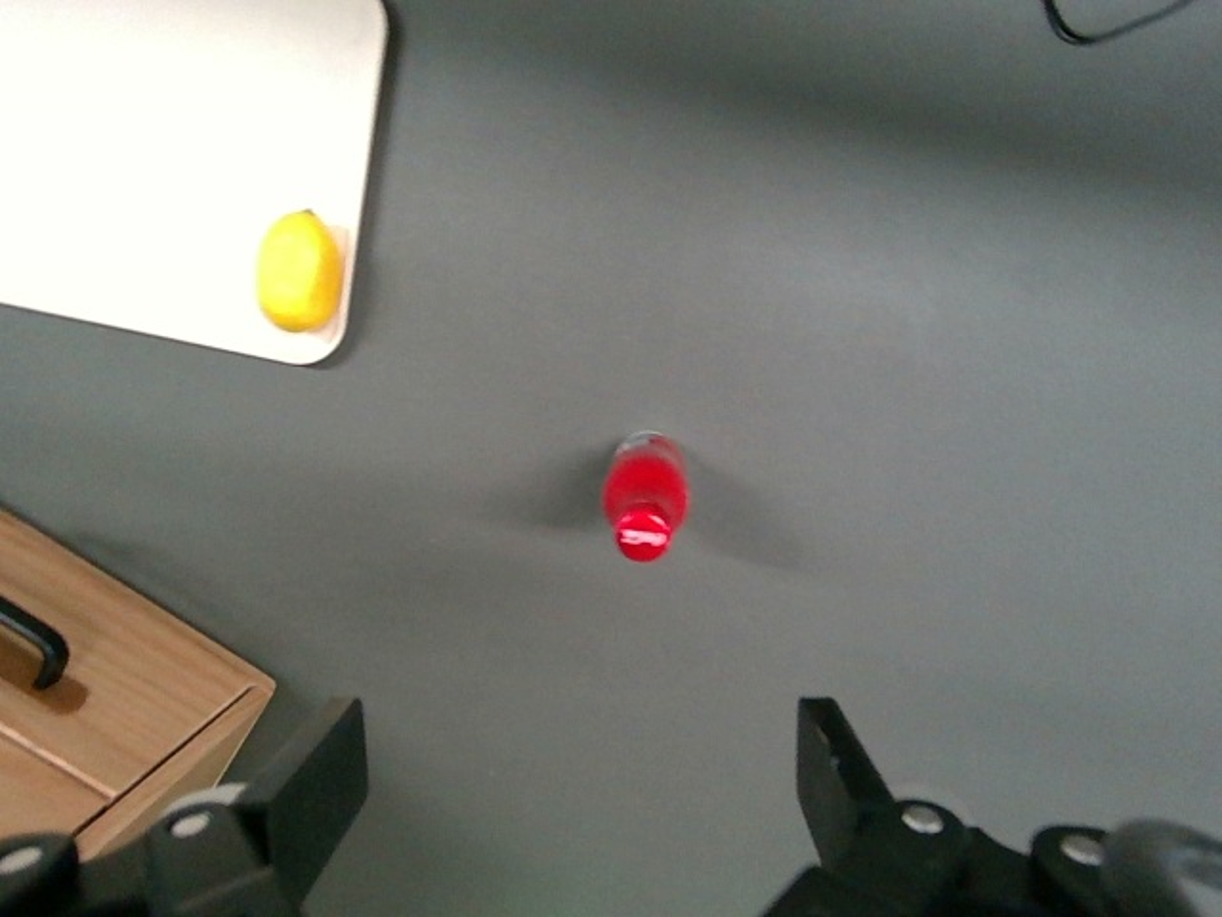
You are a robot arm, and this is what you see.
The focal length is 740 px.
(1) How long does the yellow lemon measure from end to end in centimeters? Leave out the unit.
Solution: 8.1
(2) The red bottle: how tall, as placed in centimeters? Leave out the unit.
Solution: 18.6
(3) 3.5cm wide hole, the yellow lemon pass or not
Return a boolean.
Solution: False
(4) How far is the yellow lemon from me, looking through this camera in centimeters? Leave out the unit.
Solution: 49.1
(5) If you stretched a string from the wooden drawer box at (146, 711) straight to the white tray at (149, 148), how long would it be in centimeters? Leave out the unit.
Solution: 39.5
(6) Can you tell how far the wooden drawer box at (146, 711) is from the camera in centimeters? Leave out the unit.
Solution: 49.0
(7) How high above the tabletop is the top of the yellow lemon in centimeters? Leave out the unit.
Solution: 4.6
